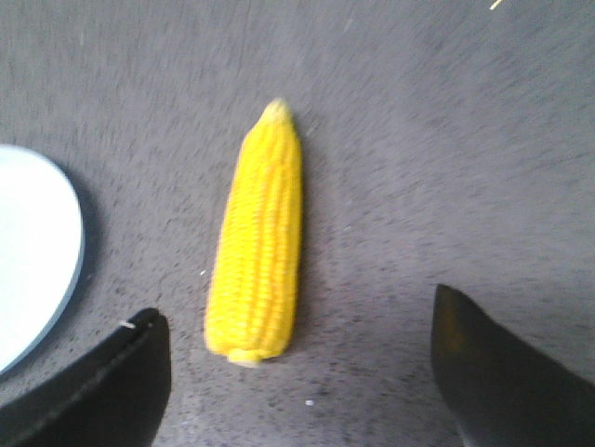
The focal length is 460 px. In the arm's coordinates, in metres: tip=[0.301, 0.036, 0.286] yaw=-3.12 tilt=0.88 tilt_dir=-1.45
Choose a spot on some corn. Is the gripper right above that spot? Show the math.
Corn: pixel (248, 318)
Spot straight below the gripper: (345, 415)
Offset right in the image ≈ -0.046 m
Offset up in the image ≈ 0.044 m
Image right, in the arm's axes = (cos(yaw), sin(yaw)) = (cos(-3.12), sin(-3.12)) = (-1.000, -0.022)
Image up, in the arm's axes = (-sin(yaw), cos(yaw)) = (0.022, -1.000)
Move = offset right × image right + offset up × image up = -0.046 × (-1.000, -0.022) + 0.044 × (0.022, -1.000) = (0.047, -0.043) m
New position = tip + move = (0.301, 0.036) + (0.047, -0.043) = (0.348, -0.007) m
Length of the move = √(0.047² + (-0.043)²) = 0.064 m
Lined up (within 0.02 m)? 0.064 ≥ 0.02, so no
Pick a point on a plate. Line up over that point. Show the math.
Plate: pixel (42, 237)
Spot straight below the gripper: (345, 415)
Offset right in the image ≈ -0.209 m
Offset up in the image ≈ 0.123 m
Image right, in the arm's axes = (cos(yaw), sin(yaw)) = (cos(-3.12), sin(-3.12)) = (-1.000, -0.022)
Image up, in the arm's axes = (-sin(yaw), cos(yaw)) = (0.022, -1.000)
Move = offset right × image right + offset up × image up = -0.209 × (-1.000, -0.022) + 0.123 × (0.022, -1.000) = (0.212, -0.118) m
New position = tip + move = (0.301, 0.036) + (0.212, -0.118) = (0.513, -0.082) m
Length of the move = √(0.212² + (-0.118)²) = 0.243 m
Lined up before the move (within 0.02 m)? 0.243 ≥ 0.02, so no
